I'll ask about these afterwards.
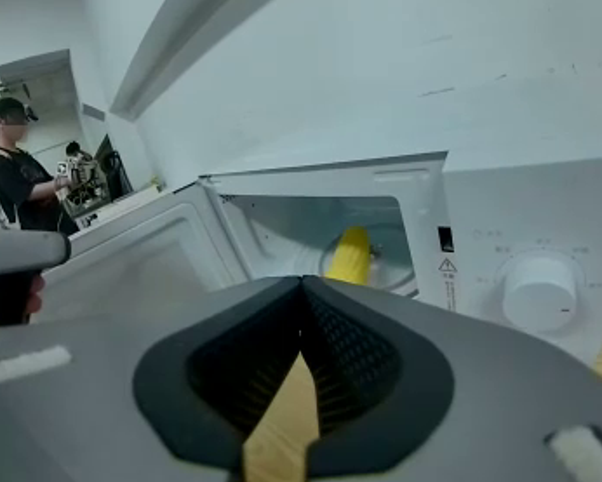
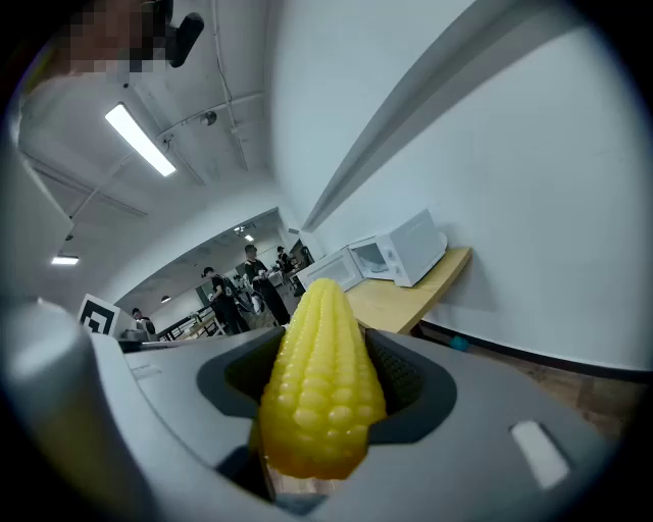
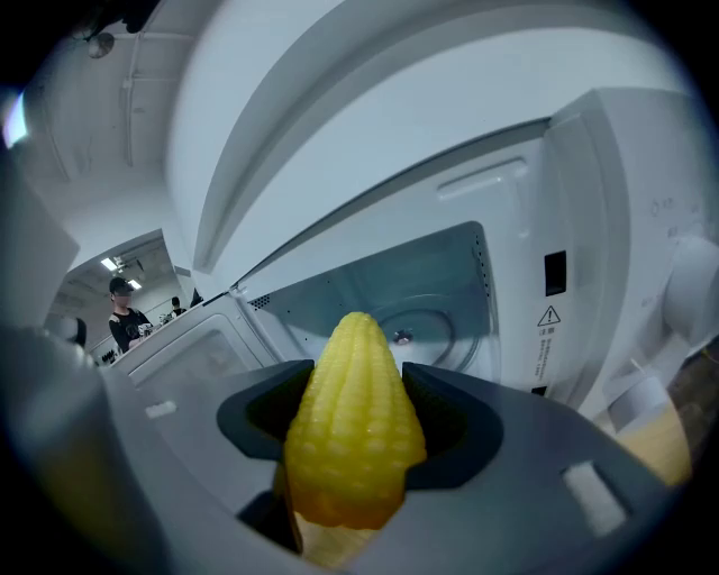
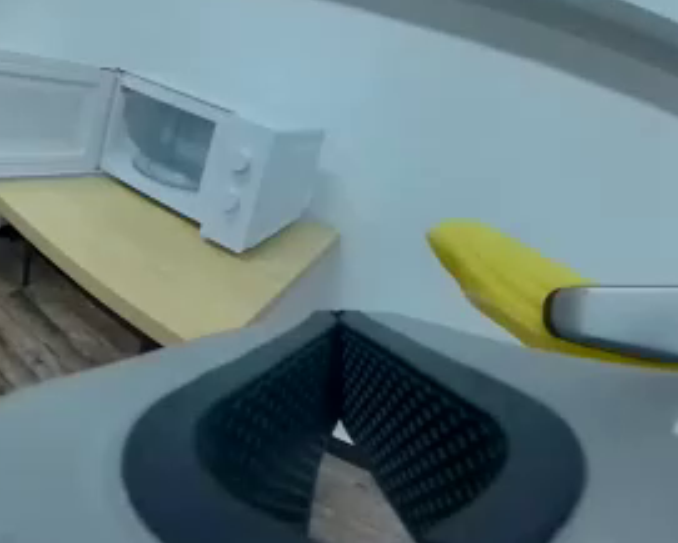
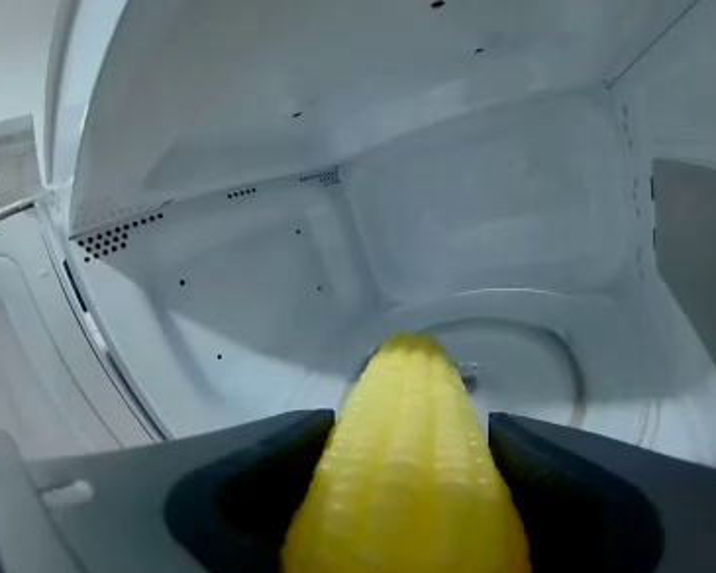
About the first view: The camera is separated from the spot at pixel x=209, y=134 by 1.034 meters.
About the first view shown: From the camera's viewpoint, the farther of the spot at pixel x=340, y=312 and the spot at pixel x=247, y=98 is the spot at pixel x=247, y=98.
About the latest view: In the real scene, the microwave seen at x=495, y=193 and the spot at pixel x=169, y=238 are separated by 0.264 meters, point to point.
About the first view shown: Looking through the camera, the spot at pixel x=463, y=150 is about 0.129 meters away.
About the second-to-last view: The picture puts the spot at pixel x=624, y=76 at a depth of 0.720 meters.
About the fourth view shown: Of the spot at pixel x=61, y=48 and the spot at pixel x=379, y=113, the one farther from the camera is the spot at pixel x=61, y=48.
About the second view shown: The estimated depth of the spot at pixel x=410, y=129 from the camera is 0.565 meters.
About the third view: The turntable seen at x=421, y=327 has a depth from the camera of 0.293 meters.
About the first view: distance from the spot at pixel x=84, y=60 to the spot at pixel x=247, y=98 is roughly 2.026 meters
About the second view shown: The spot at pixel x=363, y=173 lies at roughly 1.017 meters from the camera.
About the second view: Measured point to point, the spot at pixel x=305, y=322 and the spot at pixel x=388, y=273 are 0.736 meters apart.
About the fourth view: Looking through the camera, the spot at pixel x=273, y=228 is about 0.820 meters away.
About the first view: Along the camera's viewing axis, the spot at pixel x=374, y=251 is 0.438 meters out.
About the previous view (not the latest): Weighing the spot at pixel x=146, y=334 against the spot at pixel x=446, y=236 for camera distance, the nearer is the spot at pixel x=446, y=236.
